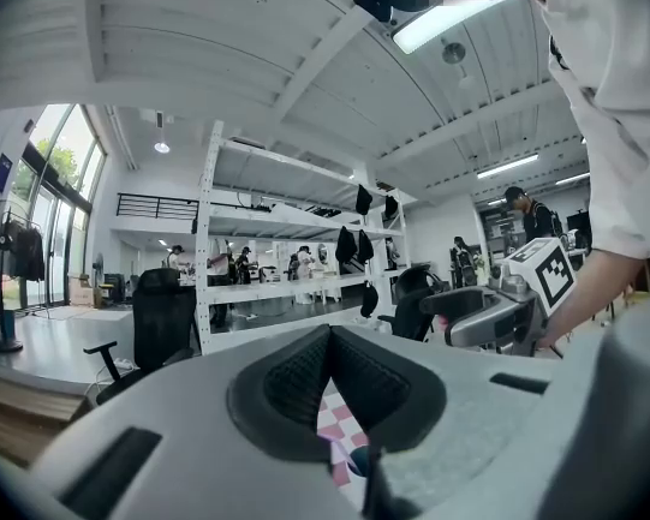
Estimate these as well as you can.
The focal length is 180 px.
**Question:** What is the depth value of pixel x=385, y=167 (centimetres)? Roughly is fine.
**Answer:** 268

**Question:** Determine the distance from pixel x=385, y=167 to pixel x=260, y=178. Report lengths in centimetres. Roughly is fine.
**Answer:** 228

**Question:** At what distance from the camera does pixel x=251, y=125 appear (centimetres)? Roughly is fine.
**Answer:** 149

**Question:** camera distance: pixel x=260, y=178 less than pixel x=189, y=246?
**Answer:** Yes

**Question:** From where this photo was taken, how far away is pixel x=206, y=180 (centimetres)? Roughly is fine.
**Answer:** 75

**Question:** distance from camera to pixel x=455, y=222 (centimetres)? Roughly is fine.
**Answer:** 421

**Question:** Given 300 centimetres, is pixel x=332, y=239 nearer the camera than that?
**Answer:** Yes

